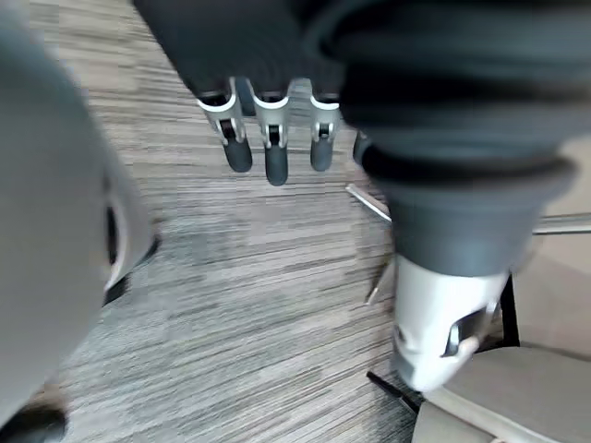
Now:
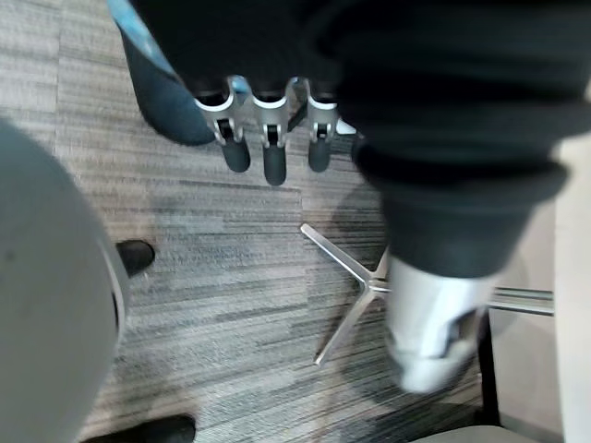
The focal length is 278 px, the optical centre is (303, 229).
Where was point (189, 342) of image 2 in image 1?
[266, 290]
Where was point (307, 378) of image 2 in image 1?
[360, 317]
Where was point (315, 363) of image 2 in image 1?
[365, 304]
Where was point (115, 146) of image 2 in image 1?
[189, 119]
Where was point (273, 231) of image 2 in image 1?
[324, 191]
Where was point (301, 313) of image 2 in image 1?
[352, 262]
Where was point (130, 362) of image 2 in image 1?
[223, 306]
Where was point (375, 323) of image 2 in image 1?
hidden
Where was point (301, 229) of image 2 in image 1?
[347, 188]
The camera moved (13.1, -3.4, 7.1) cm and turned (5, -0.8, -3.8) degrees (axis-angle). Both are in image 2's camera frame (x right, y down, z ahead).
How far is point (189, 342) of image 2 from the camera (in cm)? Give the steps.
In image 1: (266, 290)
Lens distortion: small
Corrected for the turn = (266, 290) rotated by (-5, 0.8, 3.8) degrees = (264, 313)
Shift in x = 264 - 189 = 75 px
Pixels from centre = 264 - 303 = -39 px
Depth = (focal length * move right - pixels from centre * move ahead) / shift = (278 * 13.1 - (-39) * 7.1) / 75 = (3641.8 - (-276.9)) / 75 = 3918.7 / 75 = 52.2 cm
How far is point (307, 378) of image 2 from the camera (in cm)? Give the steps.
In image 1: (360, 317)
Lens distortion: small
Corrected for the turn = (360, 317) rotated by (-5, 0.8, 3.8) degrees = (359, 349)
Shift in x = 359 - 307 = 52 px
Pixels from centre = 359 - 303 = 56 px
Depth = (focal length * move right - pixels from centre * move ahead) / shift = (278 * 13.1 - 56 * 7.1) / 52 = (3641.8 - 397.6) / 52 = 3244.2 / 52 = 62.4 cm
